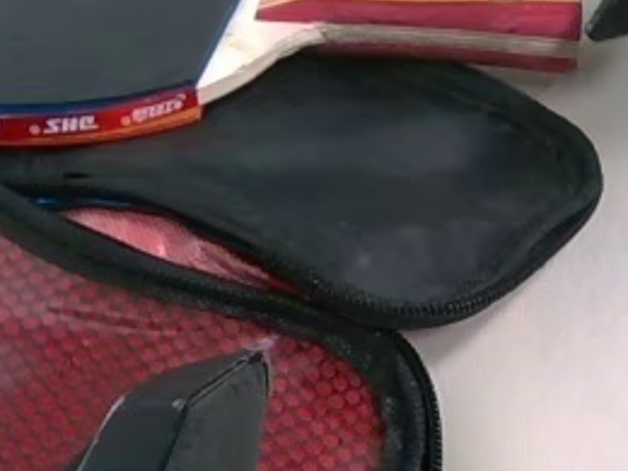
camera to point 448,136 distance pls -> roughly 27.2cm
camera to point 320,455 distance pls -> roughly 19.6cm
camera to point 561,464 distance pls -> roughly 19.9cm
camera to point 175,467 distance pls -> roughly 7.3cm
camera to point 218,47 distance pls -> roughly 28.6cm
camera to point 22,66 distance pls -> roughly 27.3cm
